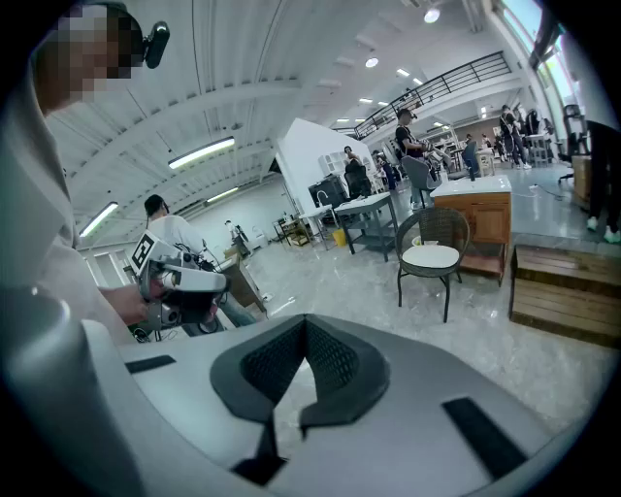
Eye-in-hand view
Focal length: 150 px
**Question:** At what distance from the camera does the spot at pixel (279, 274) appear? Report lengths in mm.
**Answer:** 2788 millimeters.

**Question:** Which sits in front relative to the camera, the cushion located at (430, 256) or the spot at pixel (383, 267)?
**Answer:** The cushion located at (430, 256).

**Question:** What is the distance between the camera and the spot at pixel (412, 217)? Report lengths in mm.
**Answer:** 1054 millimeters.

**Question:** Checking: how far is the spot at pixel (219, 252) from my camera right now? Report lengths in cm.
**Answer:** 471 centimeters.

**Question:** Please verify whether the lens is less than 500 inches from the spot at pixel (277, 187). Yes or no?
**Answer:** Yes.

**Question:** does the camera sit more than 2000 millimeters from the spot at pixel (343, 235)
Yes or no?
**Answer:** Yes.

